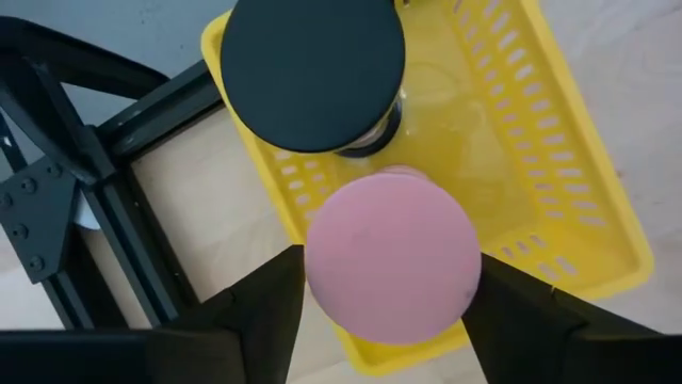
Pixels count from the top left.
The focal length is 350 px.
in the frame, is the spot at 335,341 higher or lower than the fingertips The spot at 335,341 is lower in the frame.
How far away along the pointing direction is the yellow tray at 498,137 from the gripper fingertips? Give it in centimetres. It's 7 centimetres.
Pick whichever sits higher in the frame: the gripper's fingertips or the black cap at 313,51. In the frame, the black cap at 313,51 appears higher than the gripper's fingertips.
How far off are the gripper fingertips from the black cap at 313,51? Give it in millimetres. It's 63 millimetres.
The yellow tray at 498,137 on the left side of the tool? nope
